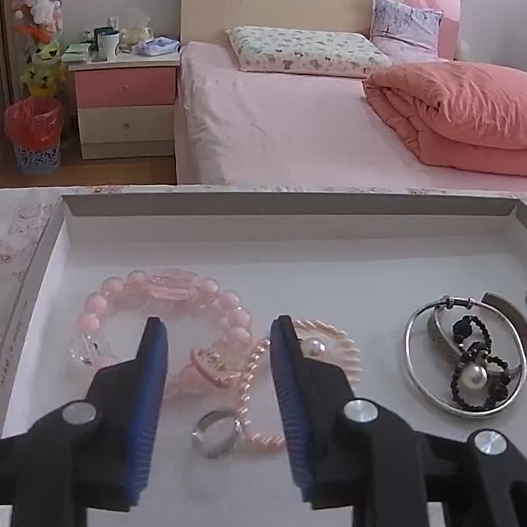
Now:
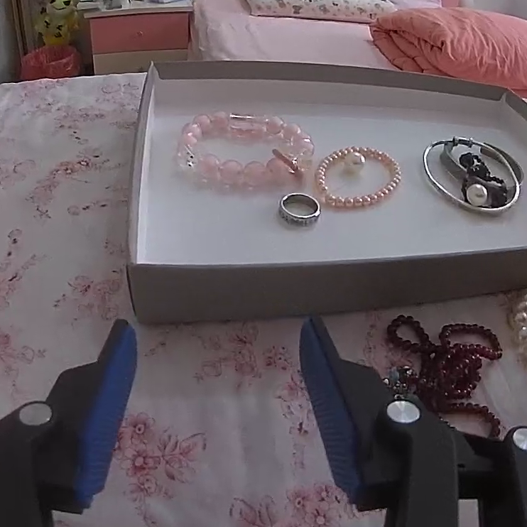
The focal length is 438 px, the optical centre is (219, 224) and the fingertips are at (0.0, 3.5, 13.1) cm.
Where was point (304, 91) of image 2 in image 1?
[254, 226]
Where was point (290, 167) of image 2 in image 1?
[209, 379]
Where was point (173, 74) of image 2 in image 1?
[89, 210]
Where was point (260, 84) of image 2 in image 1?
[198, 221]
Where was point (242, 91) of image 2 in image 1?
[175, 231]
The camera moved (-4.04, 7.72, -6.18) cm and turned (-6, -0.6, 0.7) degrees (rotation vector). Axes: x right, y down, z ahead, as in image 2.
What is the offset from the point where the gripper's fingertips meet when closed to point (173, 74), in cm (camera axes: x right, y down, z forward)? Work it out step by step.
In image 1: (89, 210)
Lens distortion: too large to triangulate
Depth ≈ 30.9 cm
Right of the camera ≈ -3.4 cm
Down from the camera ≈ -11.1 cm
Offset = (right, down, depth) - fingertips = (-3.4, -11.1, 30.9) - (0.0, 3.5, 13.1) = (-3.4, -14.6, 17.8) cm
Is that point where the fingertips would close? no
